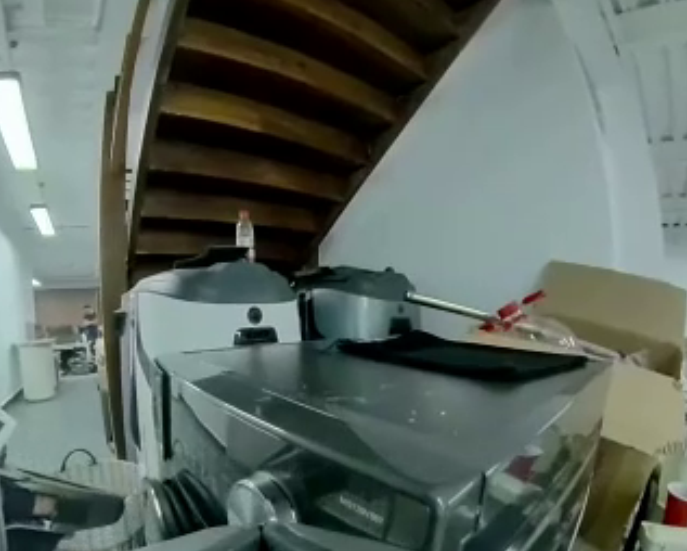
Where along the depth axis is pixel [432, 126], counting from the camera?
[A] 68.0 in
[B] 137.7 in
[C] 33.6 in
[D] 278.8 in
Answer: [A]
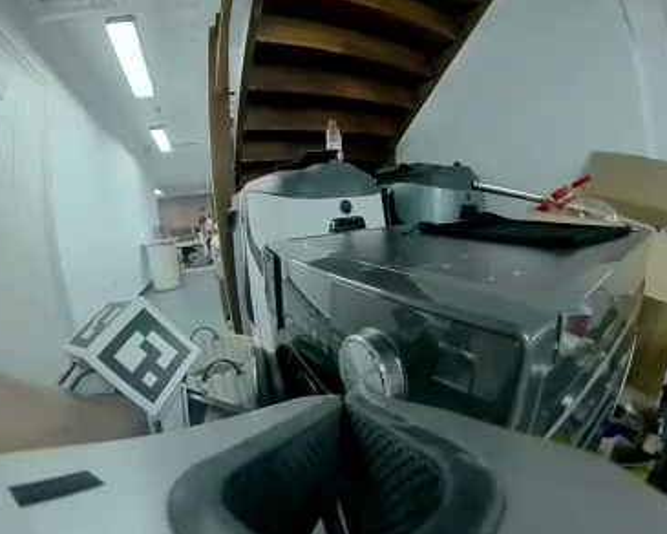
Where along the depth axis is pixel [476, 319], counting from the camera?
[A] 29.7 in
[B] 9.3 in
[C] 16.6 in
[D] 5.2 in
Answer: [D]
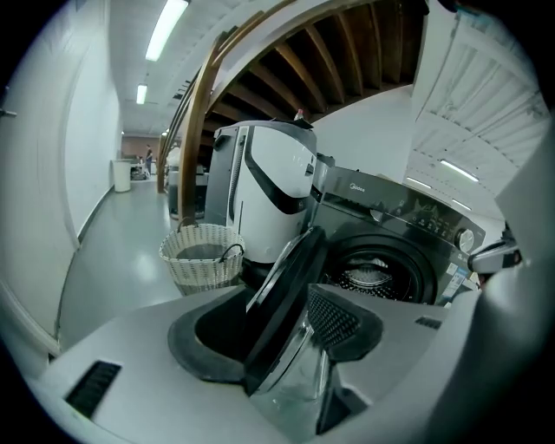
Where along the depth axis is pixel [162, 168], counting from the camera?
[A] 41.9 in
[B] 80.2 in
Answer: [B]
